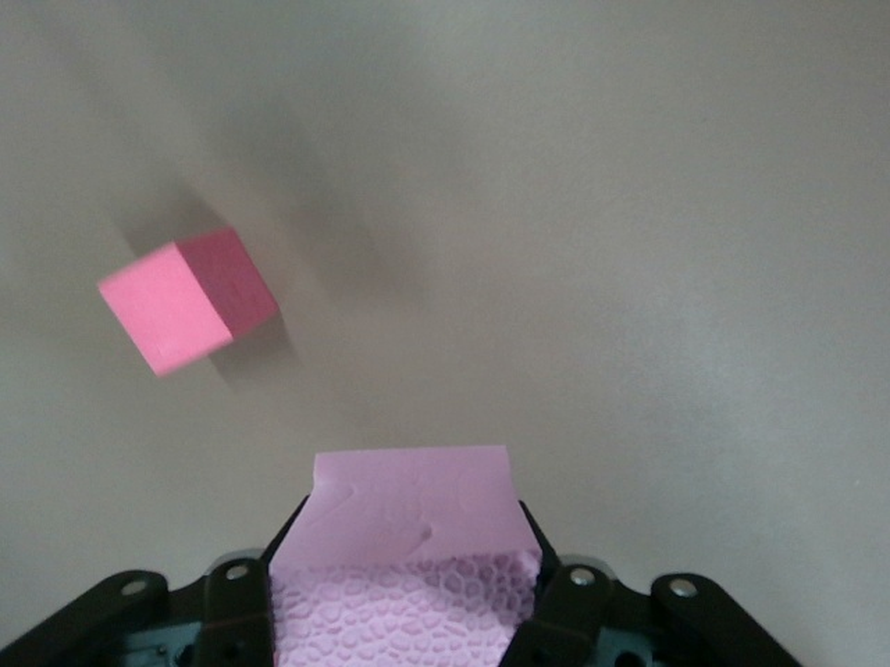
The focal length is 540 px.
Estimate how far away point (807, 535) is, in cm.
35.0
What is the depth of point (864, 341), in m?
0.307
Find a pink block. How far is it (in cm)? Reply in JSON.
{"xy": [192, 295], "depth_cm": 29.4}
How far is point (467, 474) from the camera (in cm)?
15.9
